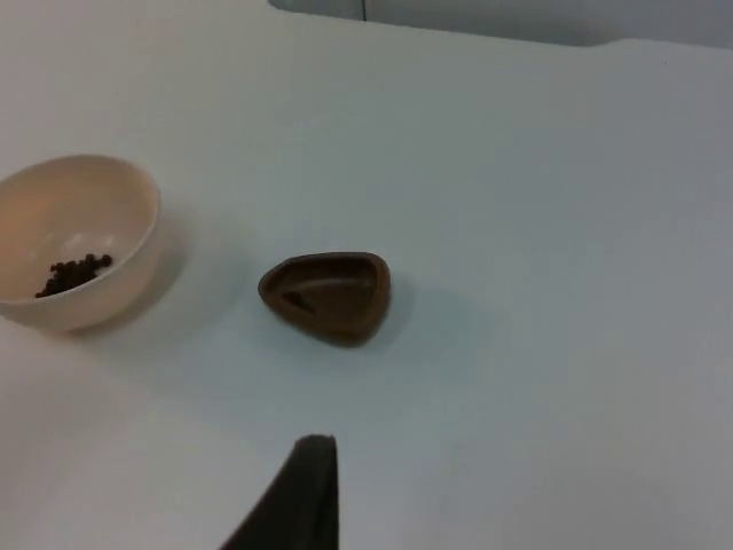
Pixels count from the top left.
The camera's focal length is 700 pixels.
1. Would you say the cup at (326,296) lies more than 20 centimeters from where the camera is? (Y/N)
Y
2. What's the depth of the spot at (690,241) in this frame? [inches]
Around 20.2 inches.
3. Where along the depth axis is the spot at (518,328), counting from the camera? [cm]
47.5 centimeters.
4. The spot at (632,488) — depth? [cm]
39.5 centimeters from the camera.
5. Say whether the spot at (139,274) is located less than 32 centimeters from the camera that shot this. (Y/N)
N
